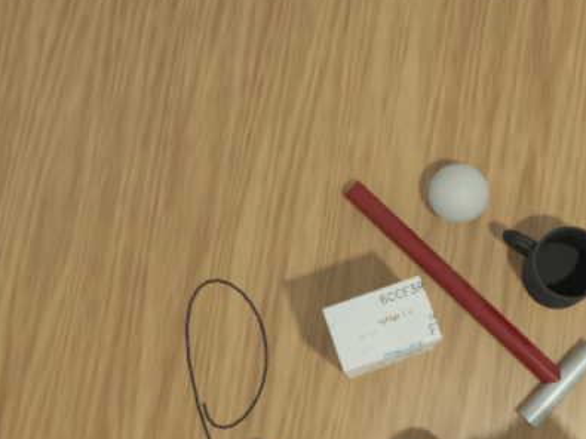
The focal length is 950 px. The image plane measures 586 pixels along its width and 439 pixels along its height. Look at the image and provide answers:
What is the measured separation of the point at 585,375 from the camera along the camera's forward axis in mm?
1016

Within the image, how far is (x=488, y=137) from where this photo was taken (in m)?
1.10

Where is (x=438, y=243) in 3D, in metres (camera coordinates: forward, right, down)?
(1.078, 0.166, 0.028)

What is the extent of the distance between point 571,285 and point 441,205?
0.580 ft

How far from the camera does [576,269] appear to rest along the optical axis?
1053 millimetres

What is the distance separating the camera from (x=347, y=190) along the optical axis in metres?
1.08

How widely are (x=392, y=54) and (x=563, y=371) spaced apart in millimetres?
419

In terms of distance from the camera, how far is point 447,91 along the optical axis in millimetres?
1114

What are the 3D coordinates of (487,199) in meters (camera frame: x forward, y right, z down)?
(1.043, 0.216, -0.022)

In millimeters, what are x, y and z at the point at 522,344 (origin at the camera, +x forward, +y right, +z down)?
(1021, 251, 137)

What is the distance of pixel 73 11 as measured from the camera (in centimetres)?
117.9

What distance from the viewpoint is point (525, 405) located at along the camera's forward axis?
1014 millimetres

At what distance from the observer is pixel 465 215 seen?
1.03m

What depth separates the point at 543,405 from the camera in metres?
1.00
